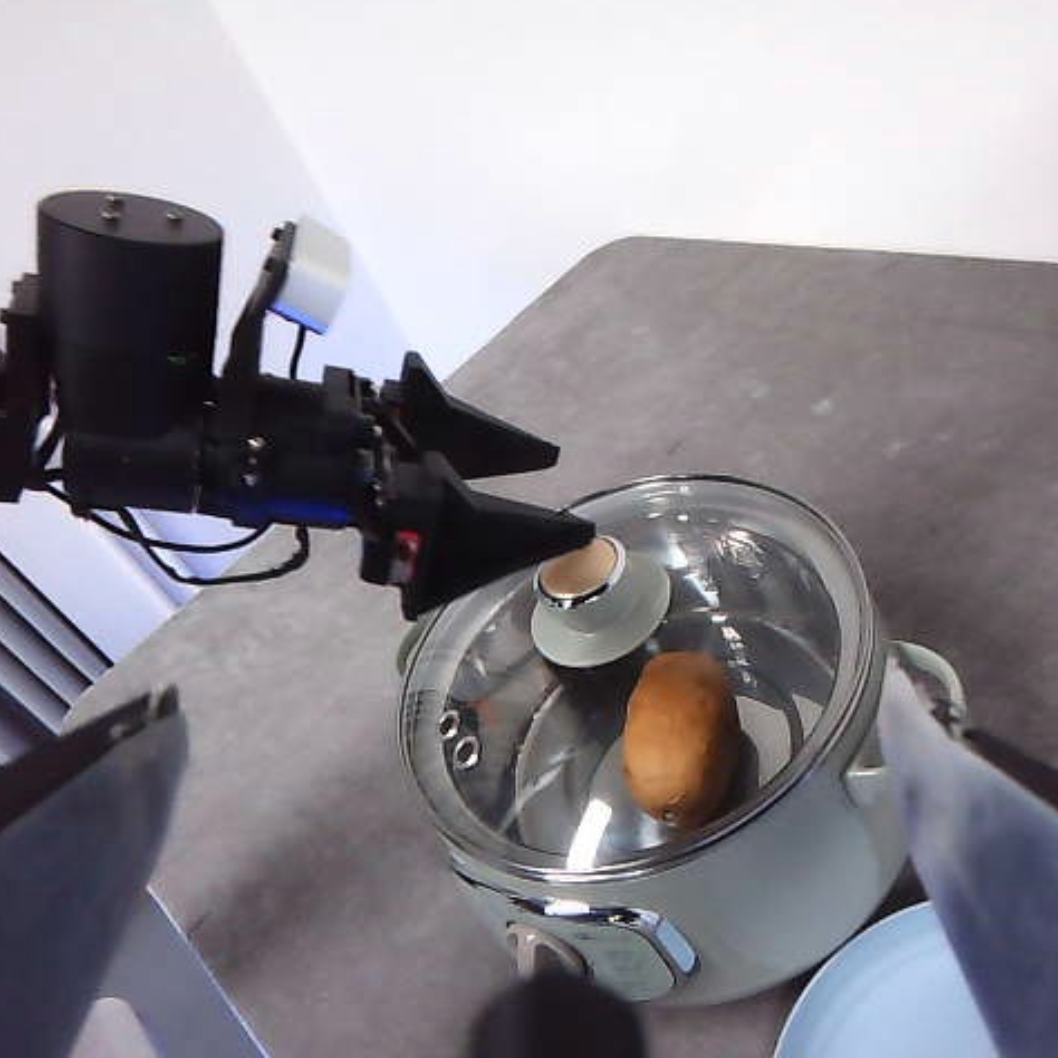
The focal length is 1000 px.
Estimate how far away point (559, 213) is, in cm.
121.1
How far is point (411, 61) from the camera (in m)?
1.22
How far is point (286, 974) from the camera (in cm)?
59.8
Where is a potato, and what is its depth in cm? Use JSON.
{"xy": [681, 739], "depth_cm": 47.3}
